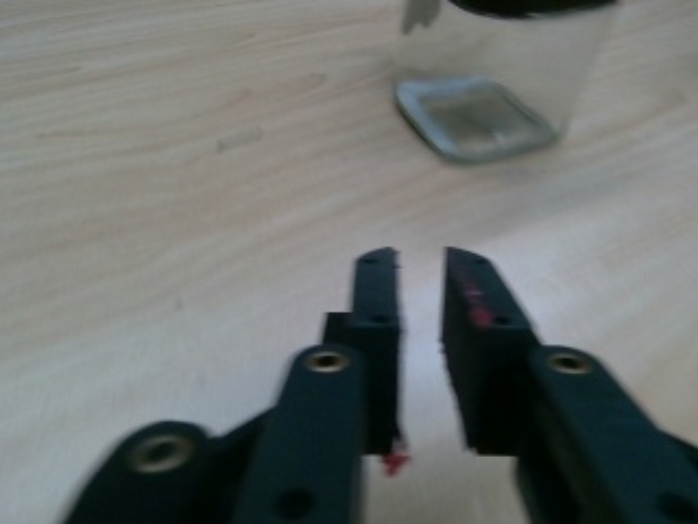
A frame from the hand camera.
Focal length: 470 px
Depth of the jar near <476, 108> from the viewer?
Approximately 245mm.
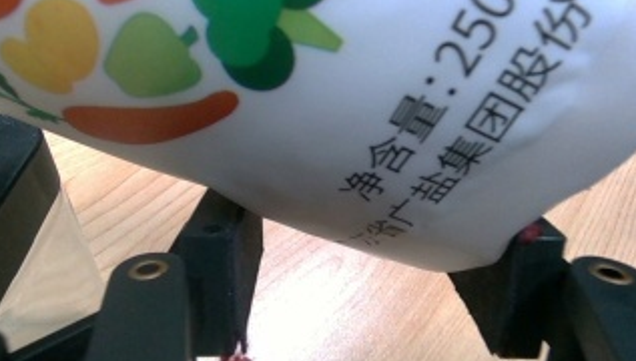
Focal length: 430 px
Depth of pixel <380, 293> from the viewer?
Approximately 167mm.
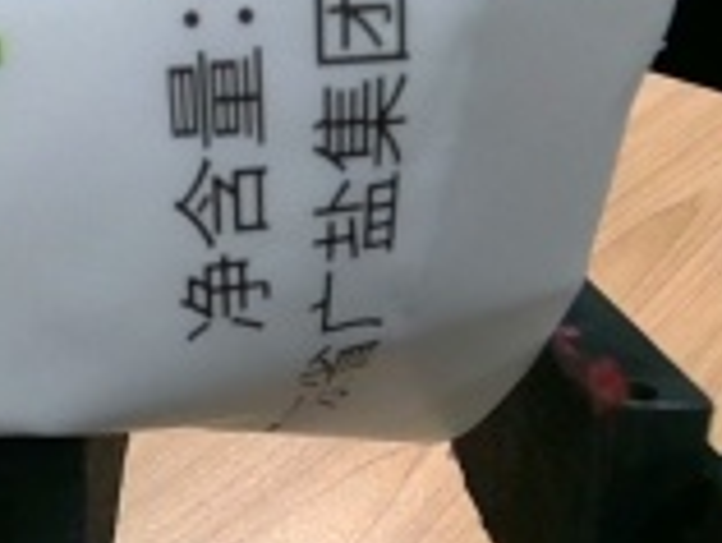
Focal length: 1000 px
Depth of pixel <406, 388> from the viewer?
Approximately 71mm.
